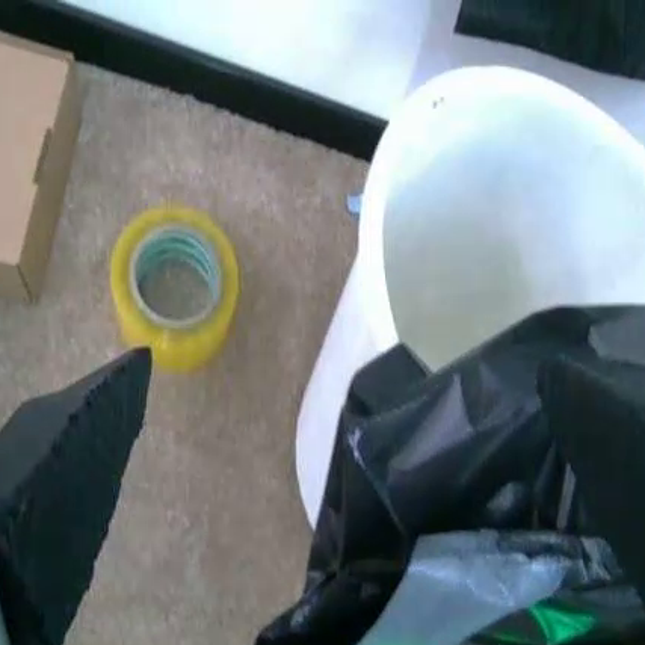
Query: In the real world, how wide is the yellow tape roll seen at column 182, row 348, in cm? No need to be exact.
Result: ~12 cm.
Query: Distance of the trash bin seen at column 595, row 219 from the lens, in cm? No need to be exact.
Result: ~32 cm.
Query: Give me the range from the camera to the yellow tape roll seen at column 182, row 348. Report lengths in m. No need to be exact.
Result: ~0.46 m.
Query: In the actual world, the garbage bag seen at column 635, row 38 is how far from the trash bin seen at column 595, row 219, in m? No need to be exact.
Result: ~0.22 m.
